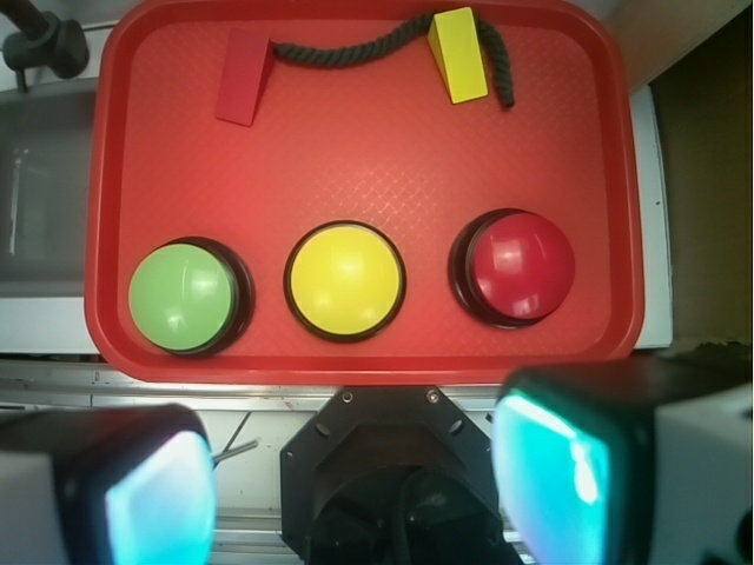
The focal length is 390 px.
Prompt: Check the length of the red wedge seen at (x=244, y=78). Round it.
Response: 6 centimeters.

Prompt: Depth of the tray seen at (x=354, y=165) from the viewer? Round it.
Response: 29 centimeters.

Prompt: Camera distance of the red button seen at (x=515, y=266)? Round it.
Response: 25 centimeters.

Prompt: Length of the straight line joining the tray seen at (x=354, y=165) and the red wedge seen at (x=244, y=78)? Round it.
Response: 10 centimeters.

